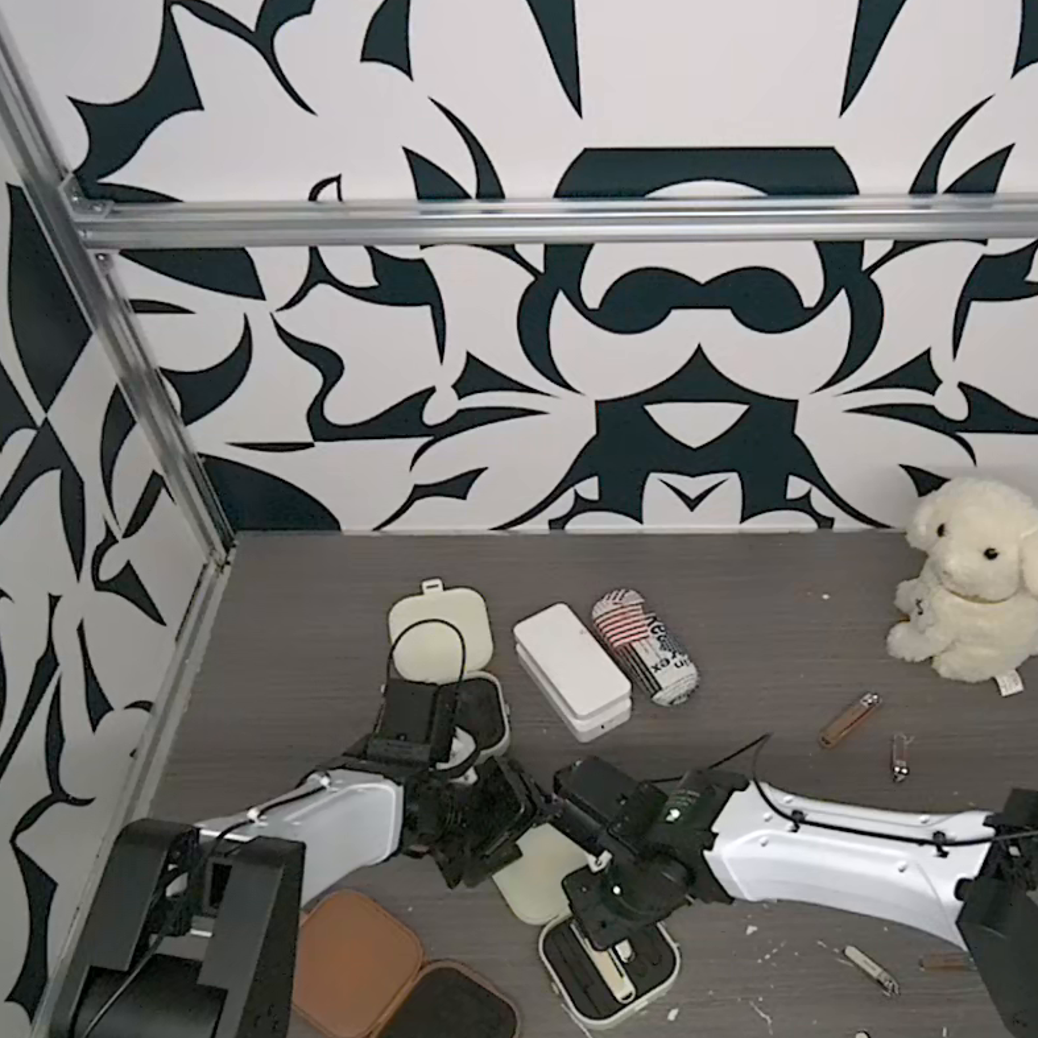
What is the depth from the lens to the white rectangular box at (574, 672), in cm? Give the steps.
Physical size ≈ 16.2 cm
Edges: (533, 611), (616, 733)
Size in the image = √((616 - 533)² + (733 - 611)²) = 148 px
Focal length ≈ 1000 px
Depth = focal length · physical size / size in the image = 1000 · 16.2 / 148 = 109.5 cm
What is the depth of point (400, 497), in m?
1.235
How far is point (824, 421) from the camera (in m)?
1.159
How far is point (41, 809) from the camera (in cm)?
93.2
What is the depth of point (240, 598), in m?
1.189
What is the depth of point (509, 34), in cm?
83.1
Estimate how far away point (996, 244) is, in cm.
99.5
